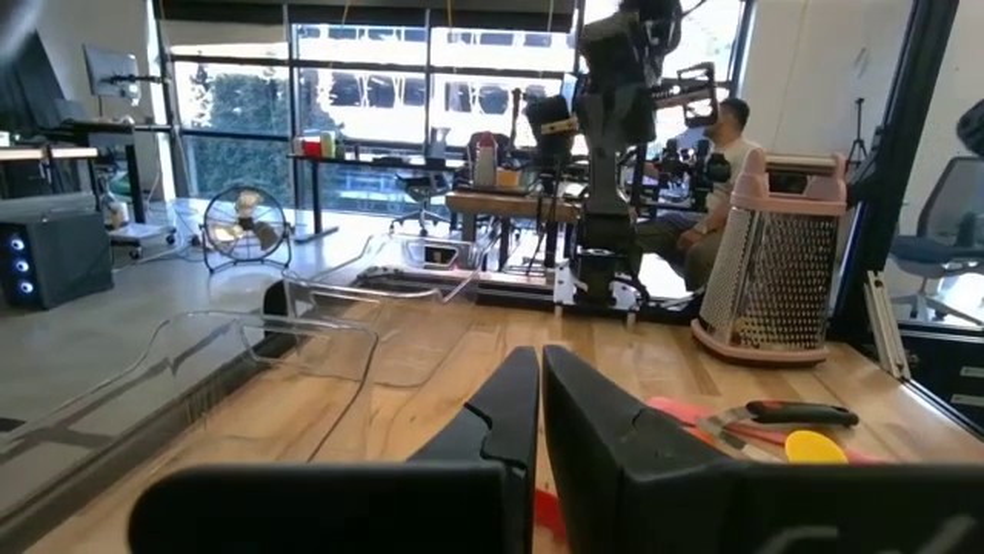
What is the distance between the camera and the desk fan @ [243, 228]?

3994 millimeters

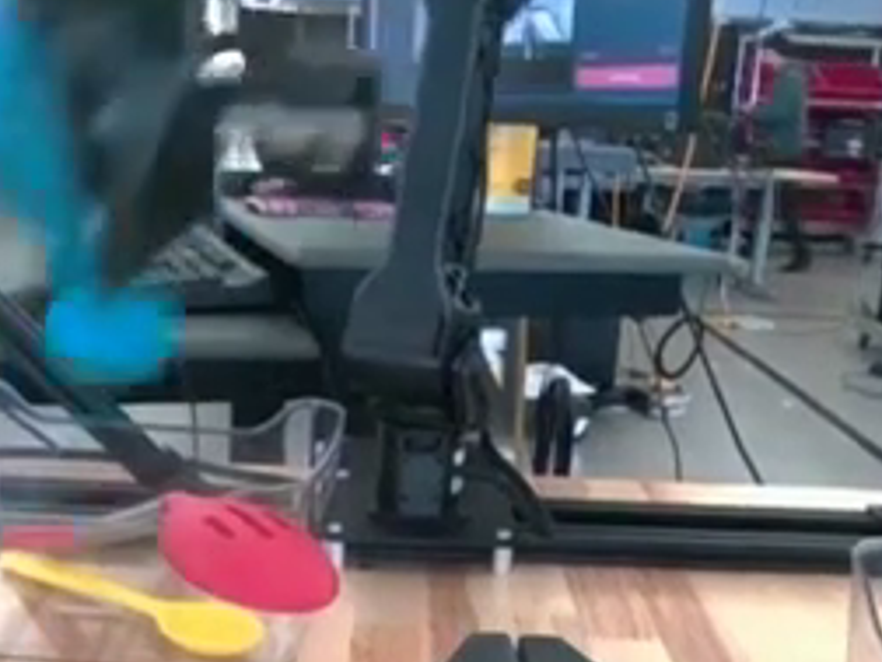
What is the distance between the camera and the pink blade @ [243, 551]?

478 millimeters

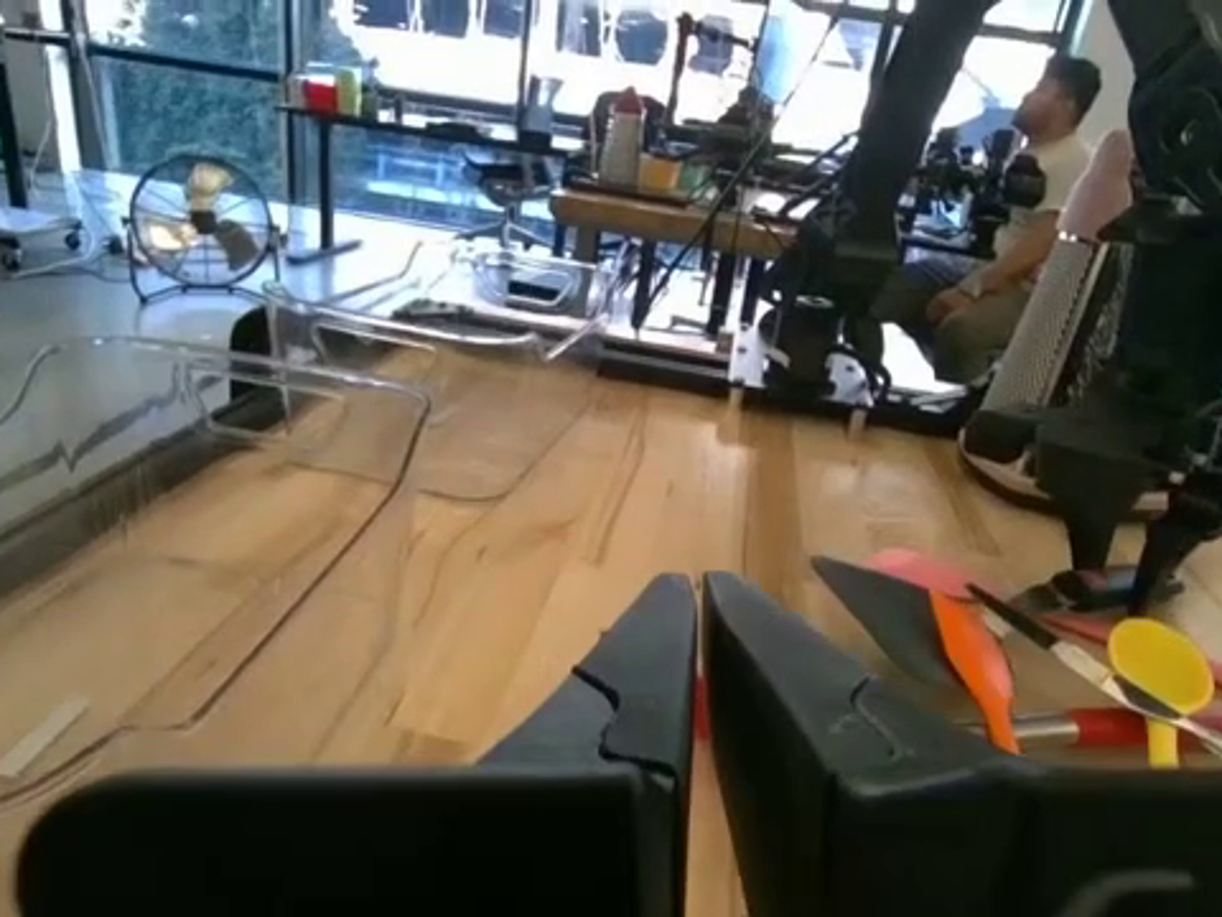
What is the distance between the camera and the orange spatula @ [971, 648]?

370 millimeters

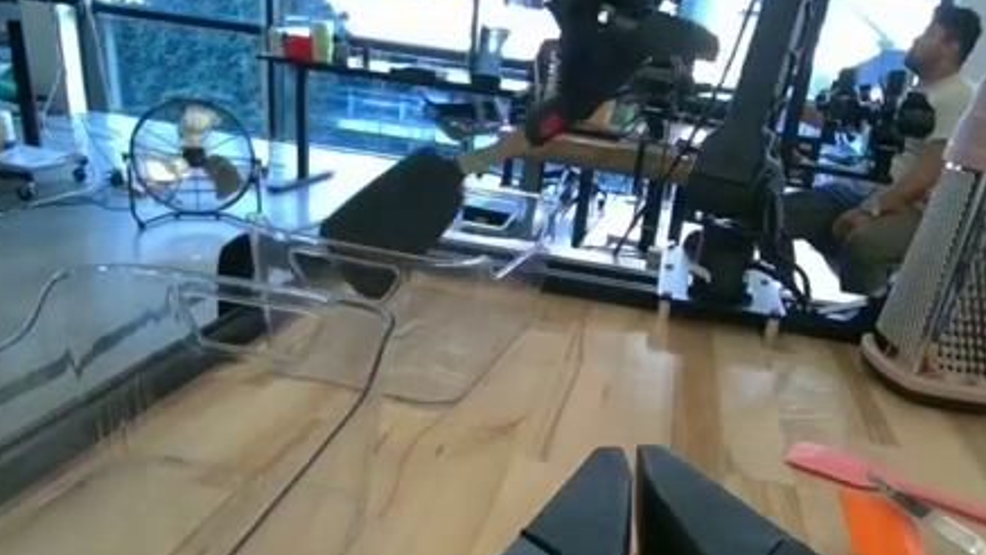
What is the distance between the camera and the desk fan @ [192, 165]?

3891 millimeters

